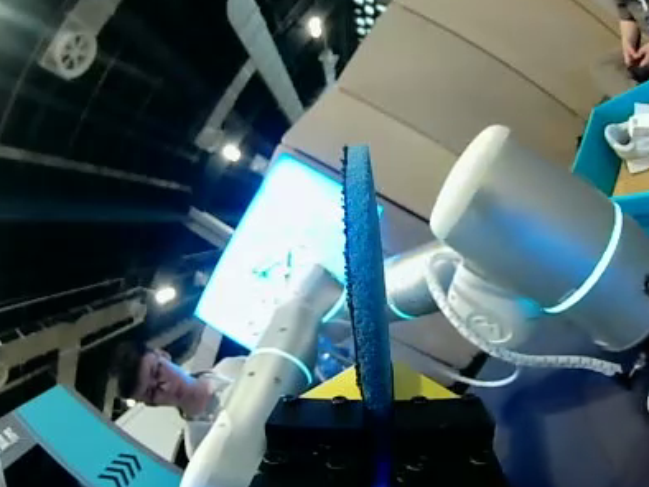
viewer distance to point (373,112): 2.21 m.
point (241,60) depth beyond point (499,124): 3.34 m.
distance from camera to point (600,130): 0.61 m.
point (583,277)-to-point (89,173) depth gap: 4.19 m.
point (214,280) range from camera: 1.84 m.
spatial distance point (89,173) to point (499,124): 5.36 m.
